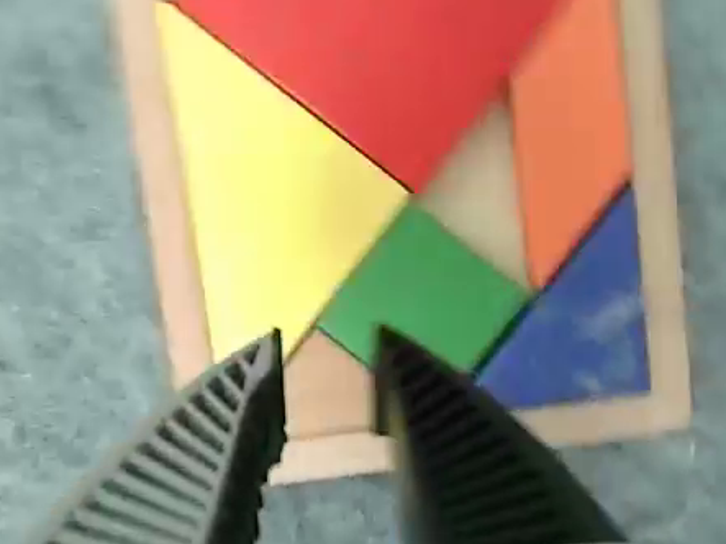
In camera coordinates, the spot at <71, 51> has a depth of 0.17 m.
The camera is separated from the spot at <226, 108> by 0.16 m.
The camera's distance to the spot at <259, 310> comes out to 0.17 m.
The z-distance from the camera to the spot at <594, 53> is 0.17 m.
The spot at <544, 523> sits 0.09 m from the camera.
